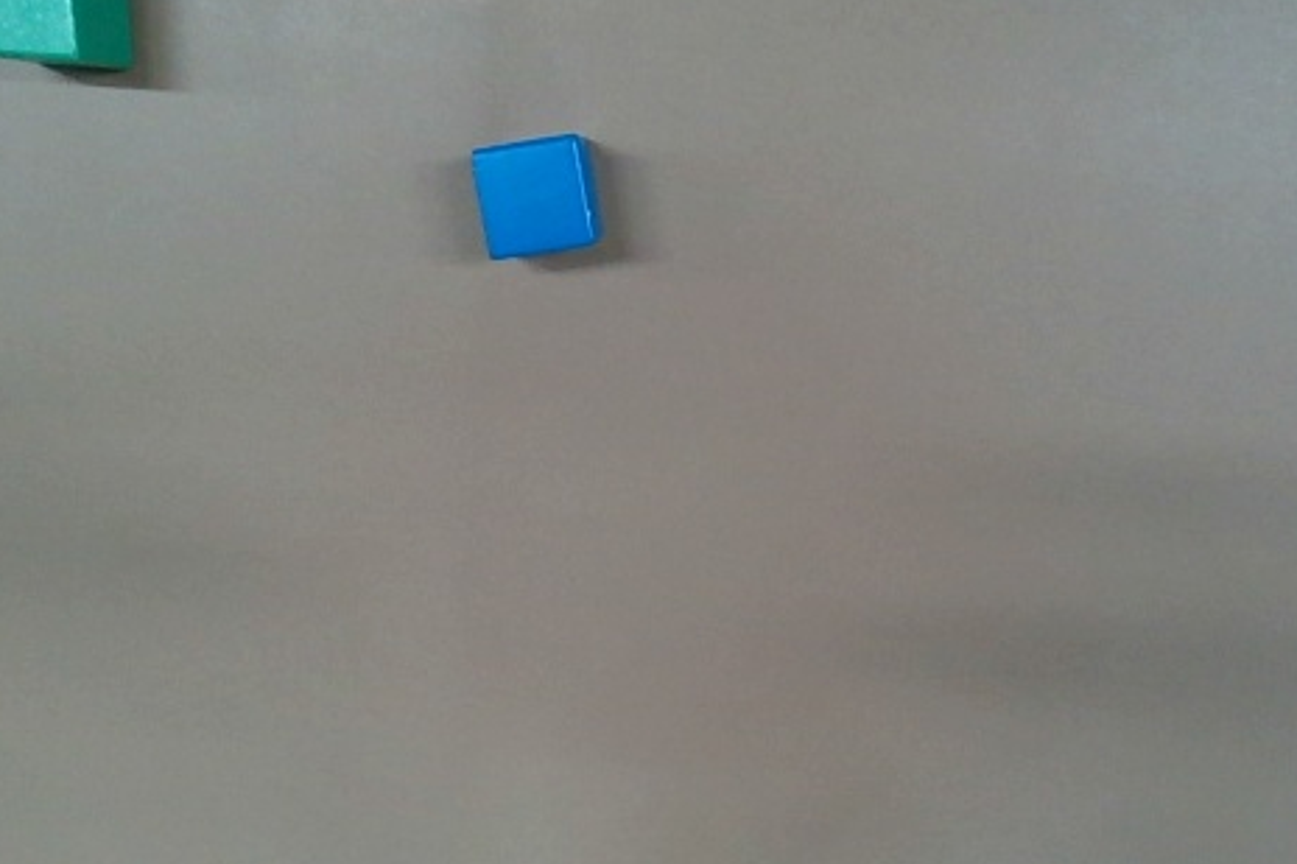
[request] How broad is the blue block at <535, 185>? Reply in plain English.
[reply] The blue block at <535, 185>: about 2.0 inches.
